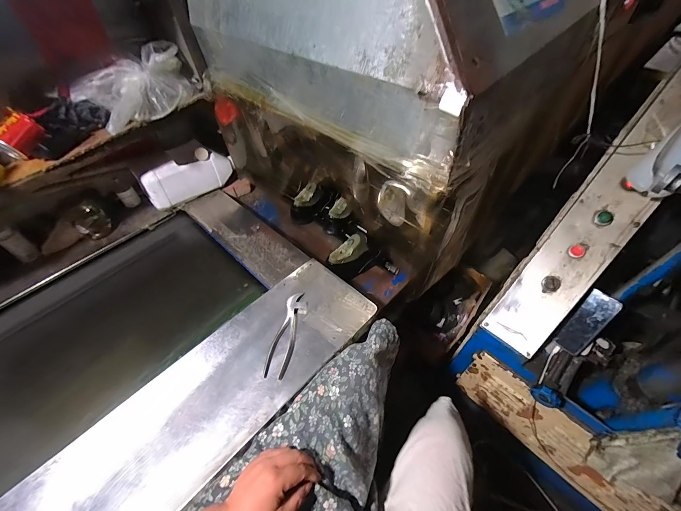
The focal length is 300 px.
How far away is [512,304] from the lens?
73.2 cm

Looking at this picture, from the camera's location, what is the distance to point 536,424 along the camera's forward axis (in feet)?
2.654

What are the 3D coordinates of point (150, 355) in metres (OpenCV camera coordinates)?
(-0.487, 0.256, 0.757)

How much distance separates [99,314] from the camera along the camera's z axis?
706 millimetres

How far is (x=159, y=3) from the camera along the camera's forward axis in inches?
31.26

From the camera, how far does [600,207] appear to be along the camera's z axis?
666 millimetres

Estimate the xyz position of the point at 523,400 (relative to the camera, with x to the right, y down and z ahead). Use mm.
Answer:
(484, 384, 780)

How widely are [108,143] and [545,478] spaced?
5.375ft

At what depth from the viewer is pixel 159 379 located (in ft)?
1.863

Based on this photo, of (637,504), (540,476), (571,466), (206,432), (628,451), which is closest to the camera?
(206,432)

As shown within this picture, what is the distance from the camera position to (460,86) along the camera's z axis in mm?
376

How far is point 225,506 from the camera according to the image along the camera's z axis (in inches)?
15.07

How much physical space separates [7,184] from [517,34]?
0.978 meters

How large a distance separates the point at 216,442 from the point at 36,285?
0.665 metres

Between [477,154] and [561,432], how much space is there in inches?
29.33

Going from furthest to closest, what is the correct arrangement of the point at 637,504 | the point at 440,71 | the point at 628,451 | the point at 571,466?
the point at 571,466
the point at 637,504
the point at 628,451
the point at 440,71

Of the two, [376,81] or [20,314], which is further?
[20,314]

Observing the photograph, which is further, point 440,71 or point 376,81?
point 376,81

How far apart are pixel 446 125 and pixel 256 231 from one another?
24.04 inches

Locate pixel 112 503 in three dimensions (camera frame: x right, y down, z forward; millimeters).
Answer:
(-358, 390, 464)

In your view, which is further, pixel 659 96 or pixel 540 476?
pixel 540 476

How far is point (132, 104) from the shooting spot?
2.285 ft

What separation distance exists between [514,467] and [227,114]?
4.891ft
